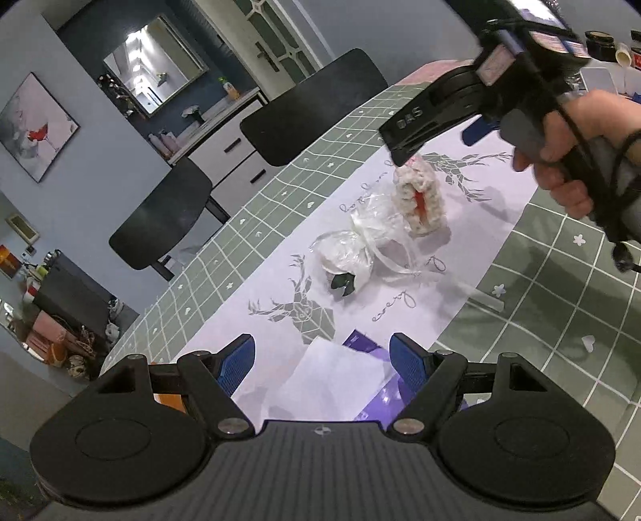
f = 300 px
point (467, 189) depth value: 13.0 inches
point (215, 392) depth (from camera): 2.9 inches
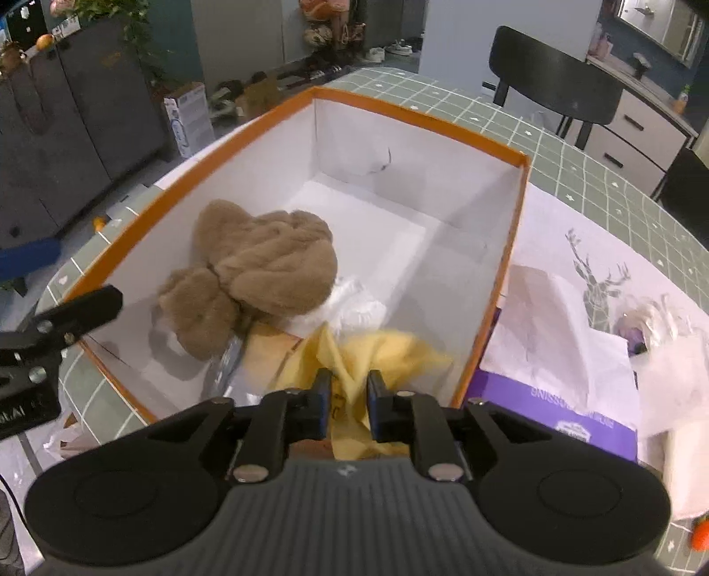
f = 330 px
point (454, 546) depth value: 1.5 inches
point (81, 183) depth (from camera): 45.7 inches
